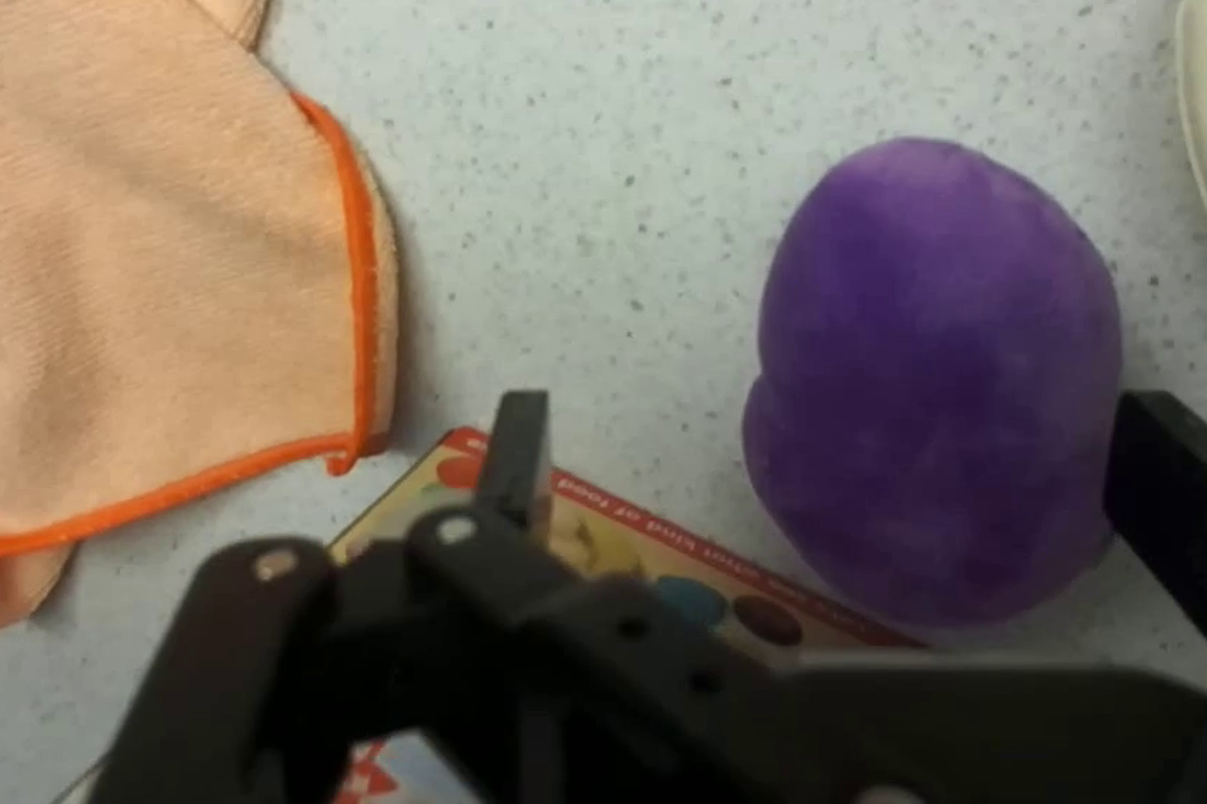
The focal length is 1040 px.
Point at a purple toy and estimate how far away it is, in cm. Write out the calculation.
Position in the image: (933, 397)
Edges: (916, 622), (949, 144)
Apparent size = sqrt((949 - 916)^2 + (622 - 144)^2) = 479 px
Physical size ≈ 8.6 cm
Depth = focal length * physical size / apparent size = 1040 * 8.6 / 479 = 18.7 cm
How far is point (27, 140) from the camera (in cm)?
24.6
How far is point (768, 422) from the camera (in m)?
0.189
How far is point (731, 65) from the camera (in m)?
0.214
